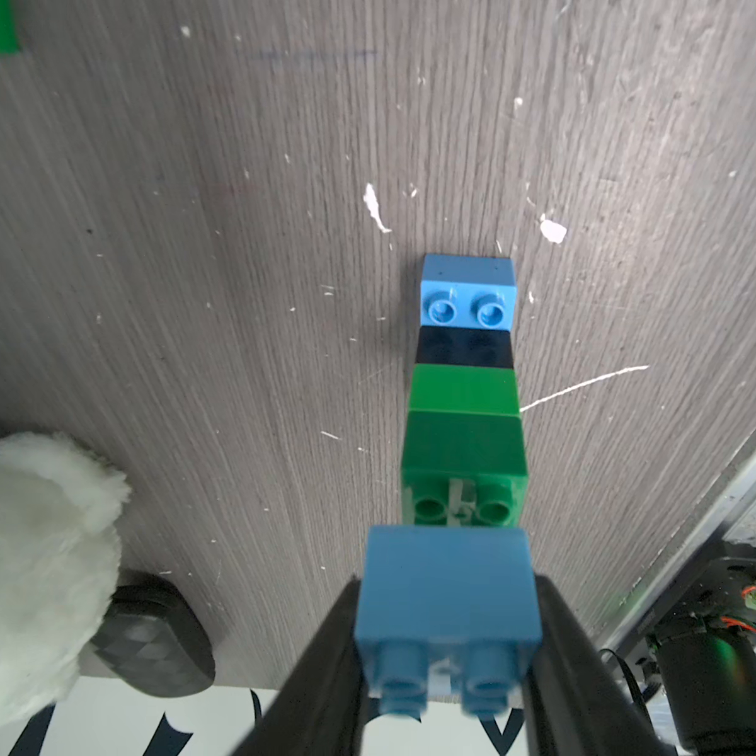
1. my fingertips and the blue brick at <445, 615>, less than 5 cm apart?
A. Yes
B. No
A
